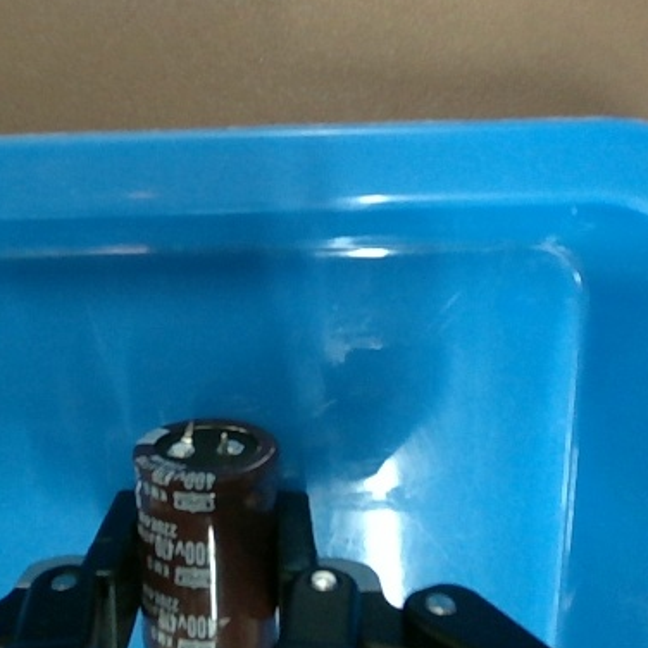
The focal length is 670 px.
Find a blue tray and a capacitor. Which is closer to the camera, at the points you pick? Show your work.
Blue tray: at (505, 336), depth ~ 14.9 cm
Capacitor: at (205, 474), depth ~ 12.1 cm
Compare the depths: 12.1 < 14.9
Answer: capacitor
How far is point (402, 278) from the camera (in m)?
0.146
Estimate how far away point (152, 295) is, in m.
0.148
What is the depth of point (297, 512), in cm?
14.6
